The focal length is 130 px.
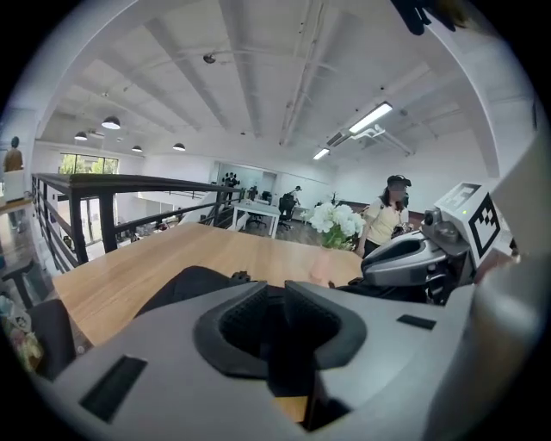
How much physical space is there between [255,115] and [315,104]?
203.7cm

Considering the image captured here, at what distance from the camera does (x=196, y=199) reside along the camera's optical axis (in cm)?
525.6

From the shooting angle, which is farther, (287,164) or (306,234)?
(287,164)

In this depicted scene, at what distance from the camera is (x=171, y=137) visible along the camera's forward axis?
169.16 inches

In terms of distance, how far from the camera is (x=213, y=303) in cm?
6.5

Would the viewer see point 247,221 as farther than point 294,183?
No

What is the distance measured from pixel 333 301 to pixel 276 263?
1.577 feet

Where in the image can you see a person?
[386,220]

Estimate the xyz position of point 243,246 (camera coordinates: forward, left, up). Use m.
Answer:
(0.619, 0.159, -0.138)

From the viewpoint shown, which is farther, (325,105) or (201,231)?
(325,105)

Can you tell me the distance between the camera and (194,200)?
17.167 feet

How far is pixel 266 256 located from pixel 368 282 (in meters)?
0.474

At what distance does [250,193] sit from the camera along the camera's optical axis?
3.545 m

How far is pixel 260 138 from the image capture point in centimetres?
504.0

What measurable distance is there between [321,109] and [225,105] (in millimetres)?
2862

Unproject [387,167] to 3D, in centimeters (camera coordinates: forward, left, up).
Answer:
(271.7, -302.5, 138.4)

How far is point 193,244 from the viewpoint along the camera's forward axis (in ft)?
1.703

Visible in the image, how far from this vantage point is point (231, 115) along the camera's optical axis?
3704 mm
